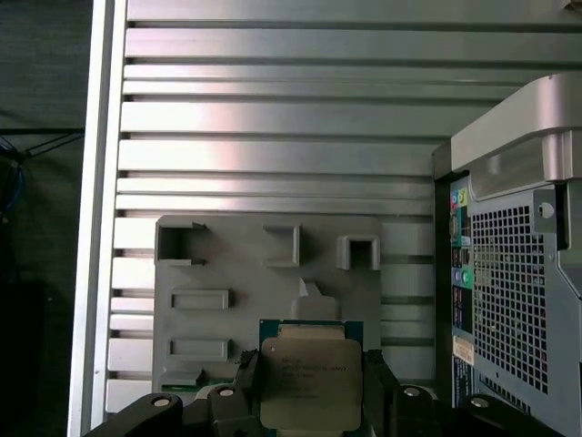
Prompt: which of the cpu @ x=311, y=381 and the grey fixture plate @ x=235, y=263 does the camera see from farther away
Response: Probably the grey fixture plate.

Prompt: Now determine: point x=128, y=293 or point x=544, y=97, which is farther from the camera?
Response: point x=128, y=293

Prompt: As seen in the photo, which lies farther from the camera: point x=70, y=45 or point x=204, y=335?
Response: Point x=70, y=45 is farther.

Prompt: What's the camera depth reading for point x=536, y=322? A rough figure will do.
Response: Estimated at 0.22 m.

Prompt: Point x=560, y=100 nearer to the lens than point x=501, y=177?
Response: Yes.

